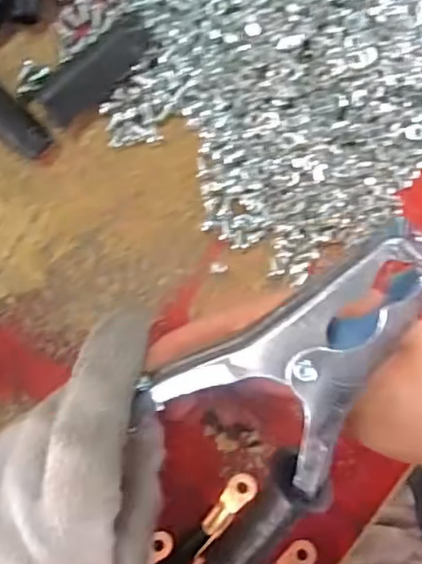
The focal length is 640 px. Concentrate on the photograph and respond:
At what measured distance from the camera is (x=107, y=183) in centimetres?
32.0

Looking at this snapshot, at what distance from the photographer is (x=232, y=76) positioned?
31.7 centimetres

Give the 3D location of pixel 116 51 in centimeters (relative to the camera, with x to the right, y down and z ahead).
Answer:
(-4.5, -11.0, 30.7)

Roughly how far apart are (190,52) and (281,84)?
0.05 m

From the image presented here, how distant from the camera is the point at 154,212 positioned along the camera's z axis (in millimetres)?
325

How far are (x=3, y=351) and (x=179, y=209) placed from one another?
0.375 feet

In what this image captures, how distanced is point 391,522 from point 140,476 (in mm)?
301

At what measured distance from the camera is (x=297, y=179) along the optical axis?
333 millimetres

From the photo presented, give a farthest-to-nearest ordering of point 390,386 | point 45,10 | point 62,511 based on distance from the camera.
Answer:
1. point 45,10
2. point 390,386
3. point 62,511

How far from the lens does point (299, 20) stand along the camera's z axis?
31.1cm

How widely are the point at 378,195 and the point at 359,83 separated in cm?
5.8

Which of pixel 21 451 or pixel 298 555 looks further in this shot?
pixel 298 555

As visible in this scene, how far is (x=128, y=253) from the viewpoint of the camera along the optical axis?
324mm

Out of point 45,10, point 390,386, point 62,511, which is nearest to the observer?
point 62,511

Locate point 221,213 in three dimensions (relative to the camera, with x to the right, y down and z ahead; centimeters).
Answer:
(0.5, -3.5, 32.8)

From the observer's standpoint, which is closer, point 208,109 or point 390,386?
point 390,386

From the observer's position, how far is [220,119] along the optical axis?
32.1 cm

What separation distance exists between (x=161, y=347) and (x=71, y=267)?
123 millimetres

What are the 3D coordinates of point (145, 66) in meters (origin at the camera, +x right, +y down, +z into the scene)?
(-0.032, -0.104, 0.313)

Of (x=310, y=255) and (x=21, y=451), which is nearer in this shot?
(x=21, y=451)

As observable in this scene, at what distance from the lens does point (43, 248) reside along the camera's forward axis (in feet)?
1.04

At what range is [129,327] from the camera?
211mm

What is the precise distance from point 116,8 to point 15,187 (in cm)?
10.0
